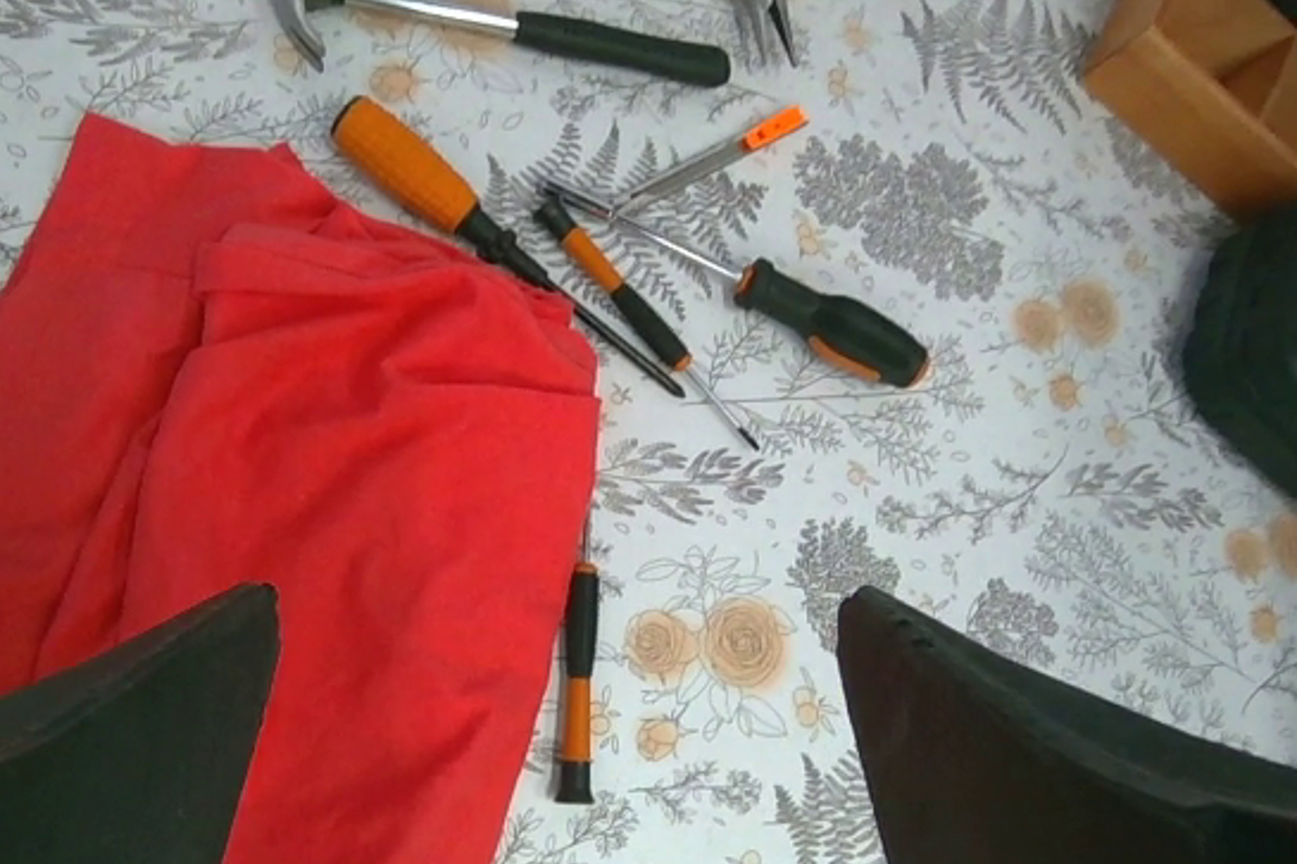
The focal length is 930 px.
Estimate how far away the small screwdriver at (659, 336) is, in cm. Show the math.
Real size ~ 14.5 cm
Opposite edges: (541, 203), (759, 449)
Apparent size = sqrt((759 - 541)**2 + (449 - 203)**2) = 329 px
Distance = focal length * real size / apparent size = 930 * 14.5 / 329 = 41.0 cm
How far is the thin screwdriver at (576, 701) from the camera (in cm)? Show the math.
Real size ~ 10.4 cm
Opposite edges: (574, 803), (581, 541)
Apparent size = sqrt((581 - 574)**2 + (803 - 541)**2) = 262 px
Distance = focal length * real size / apparent size = 930 * 10.4 / 262 = 36.9 cm
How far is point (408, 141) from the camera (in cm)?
37.4
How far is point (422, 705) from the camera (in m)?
0.333
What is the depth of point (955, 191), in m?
0.494
